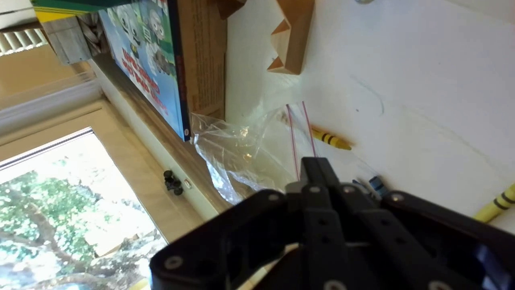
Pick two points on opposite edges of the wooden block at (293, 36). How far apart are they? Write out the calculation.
Actual size ≈ 2.8 cm
Edges: (271, 33), (307, 38)
Apparent size = √((307 − 271)² + (38 − 33)²) = 36 px
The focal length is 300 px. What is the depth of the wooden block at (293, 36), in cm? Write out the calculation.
Distance = focal length × actual size / apparent size = 300 × 2.8 / 36 = 23.3 cm
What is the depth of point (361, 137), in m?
0.235
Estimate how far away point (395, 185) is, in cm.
23.1
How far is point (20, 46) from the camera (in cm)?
60.1
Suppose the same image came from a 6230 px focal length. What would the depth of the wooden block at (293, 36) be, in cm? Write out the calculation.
Distance = focal length × actual size / apparent size = 6230 × 2.8 / 36 = 484.6 cm
